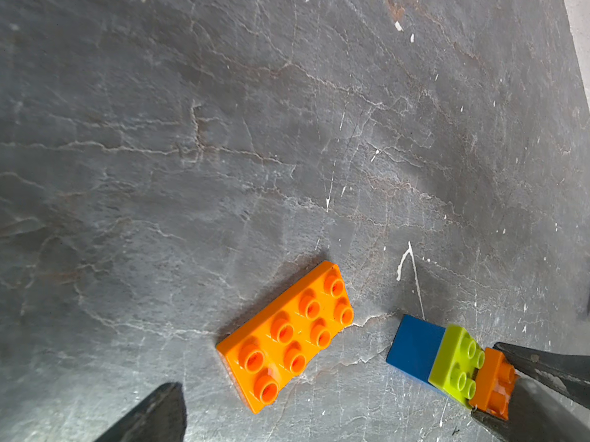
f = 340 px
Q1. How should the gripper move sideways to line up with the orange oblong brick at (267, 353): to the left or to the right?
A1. left

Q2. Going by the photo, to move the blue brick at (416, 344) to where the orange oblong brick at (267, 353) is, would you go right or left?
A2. left

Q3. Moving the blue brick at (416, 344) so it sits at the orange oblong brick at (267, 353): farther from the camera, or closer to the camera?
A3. closer

